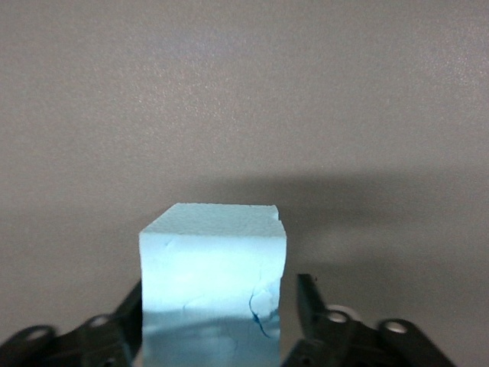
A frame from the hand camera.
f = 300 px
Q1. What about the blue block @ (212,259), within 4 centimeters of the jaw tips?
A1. no

